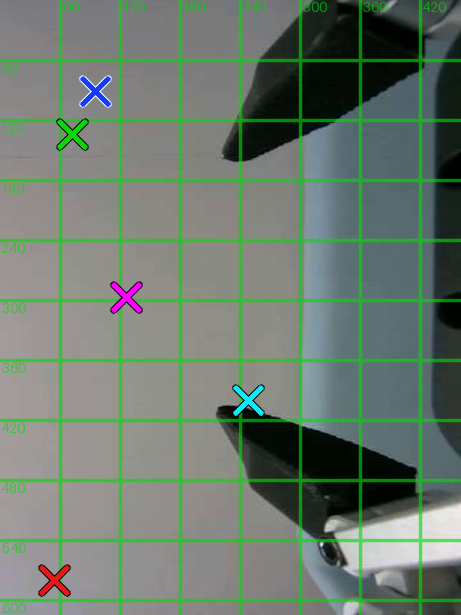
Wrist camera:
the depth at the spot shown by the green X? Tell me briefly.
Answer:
I'd estimate 72.9 cm.
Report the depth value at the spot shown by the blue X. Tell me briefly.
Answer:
Looks like 71.7 cm.
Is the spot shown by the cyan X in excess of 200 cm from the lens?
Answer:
No
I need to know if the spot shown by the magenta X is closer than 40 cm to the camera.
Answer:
No
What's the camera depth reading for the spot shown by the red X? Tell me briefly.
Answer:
About 93.4 cm.
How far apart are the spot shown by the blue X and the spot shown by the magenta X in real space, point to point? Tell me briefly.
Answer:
48.3 cm
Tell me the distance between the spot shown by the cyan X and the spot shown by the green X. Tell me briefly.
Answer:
They're about 74.6 cm apart.
